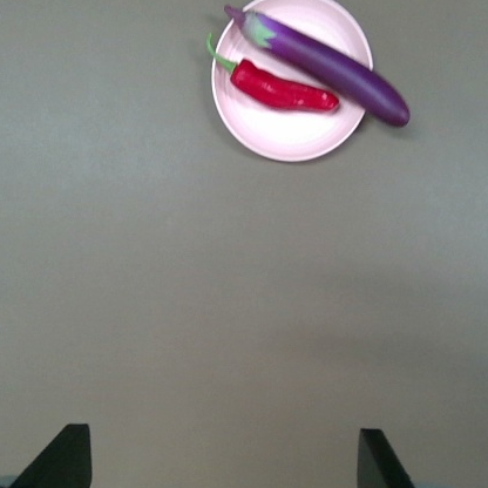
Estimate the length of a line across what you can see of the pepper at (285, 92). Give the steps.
Physical size ≈ 14.7 cm
Opposite edges: (216, 59), (325, 111)
Size in the image = √((325 - 216)² + (111 - 59)²) = 121 px
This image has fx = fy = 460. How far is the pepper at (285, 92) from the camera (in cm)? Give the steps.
Distance from the camera = focal length × physical size / size in the image = 460 × 14.7 / 121 = 55.9 cm
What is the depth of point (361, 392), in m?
0.652
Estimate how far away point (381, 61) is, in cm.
57.9
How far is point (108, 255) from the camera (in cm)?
61.4
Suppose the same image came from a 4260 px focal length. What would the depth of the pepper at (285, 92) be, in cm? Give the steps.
Distance from the camera = focal length × physical size / size in the image = 4260 × 14.7 / 121 = 517.5 cm
